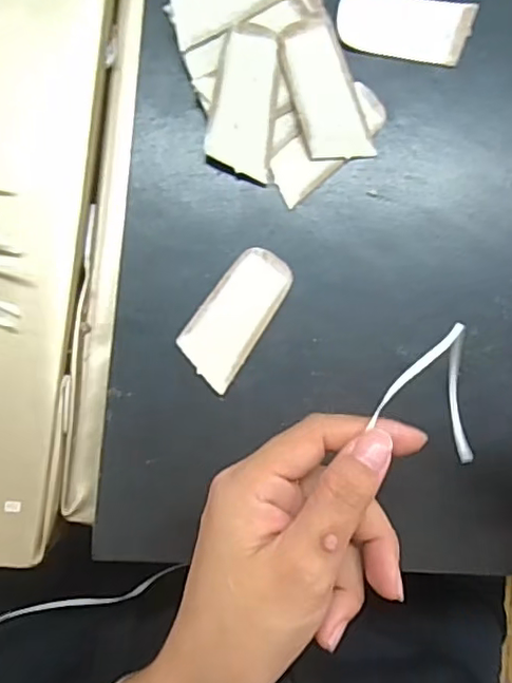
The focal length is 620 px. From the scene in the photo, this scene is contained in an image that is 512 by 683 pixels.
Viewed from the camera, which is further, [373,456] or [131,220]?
[131,220]

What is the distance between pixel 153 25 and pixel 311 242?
0.439 feet

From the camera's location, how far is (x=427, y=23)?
32.1cm

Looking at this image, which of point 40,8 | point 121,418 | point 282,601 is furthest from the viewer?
point 40,8

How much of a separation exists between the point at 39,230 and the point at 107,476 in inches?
5.17

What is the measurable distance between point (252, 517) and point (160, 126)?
0.198 m

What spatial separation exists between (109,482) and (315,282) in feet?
0.462

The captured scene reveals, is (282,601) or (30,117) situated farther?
(30,117)

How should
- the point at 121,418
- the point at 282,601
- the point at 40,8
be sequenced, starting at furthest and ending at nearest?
the point at 40,8 > the point at 121,418 > the point at 282,601

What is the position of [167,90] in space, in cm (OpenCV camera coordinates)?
(-4.4, -12.5, 31.5)

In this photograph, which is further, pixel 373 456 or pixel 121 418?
pixel 121 418

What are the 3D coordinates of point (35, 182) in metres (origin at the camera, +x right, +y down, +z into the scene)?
(-0.114, -0.083, 0.330)

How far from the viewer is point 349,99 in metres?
0.311

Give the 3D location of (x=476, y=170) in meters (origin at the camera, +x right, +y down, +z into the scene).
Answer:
(0.114, -0.088, 0.319)

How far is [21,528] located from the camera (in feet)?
1.029

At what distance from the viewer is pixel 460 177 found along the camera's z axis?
0.319m

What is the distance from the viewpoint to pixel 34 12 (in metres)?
0.335

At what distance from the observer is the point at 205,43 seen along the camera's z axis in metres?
0.303

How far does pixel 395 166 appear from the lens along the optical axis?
0.319 meters

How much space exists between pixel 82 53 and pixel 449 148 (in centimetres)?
19.8

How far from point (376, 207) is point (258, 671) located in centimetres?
21.9

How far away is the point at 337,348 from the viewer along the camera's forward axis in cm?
31.3

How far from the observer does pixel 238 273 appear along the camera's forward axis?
0.311 metres
